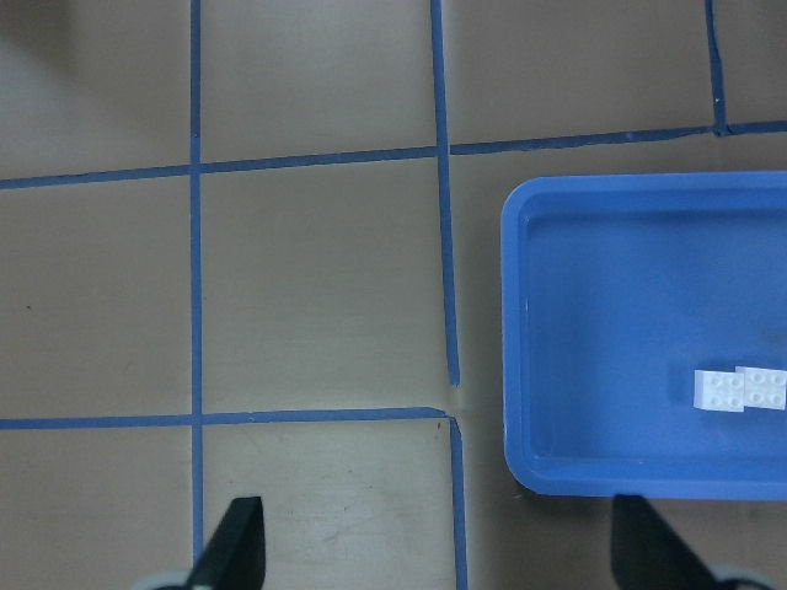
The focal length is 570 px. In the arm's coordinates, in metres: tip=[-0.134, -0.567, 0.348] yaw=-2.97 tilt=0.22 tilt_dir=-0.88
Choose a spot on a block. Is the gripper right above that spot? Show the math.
Block: at (717, 390)
Where the gripper would land: (455, 393)
Gap right in the picture ≈ 0.215 m
Gap up in the picture ≈ 0.005 m
Picture right, in the arm's axes = (cos(yaw), sin(yaw)) = (cos(-2.97), sin(-2.97)) = (-0.985, -0.171)
Picture up, in the arm's axes = (-sin(yaw), cos(yaw)) = (0.171, -0.985)
Move = gap right × picture right + gap up × picture up = 0.215 × (-0.985, -0.171) + 0.005 × (0.171, -0.985) = (-0.211, -0.042) m
New position = tip + move = (-0.134, -0.567) + (-0.211, -0.042) = (-0.345, -0.609) m
Length of the move = √((-0.211)² + (-0.042)²) = 0.215 m
Lined up (within 0.02 m)? 0.215 ≥ 0.02, so no
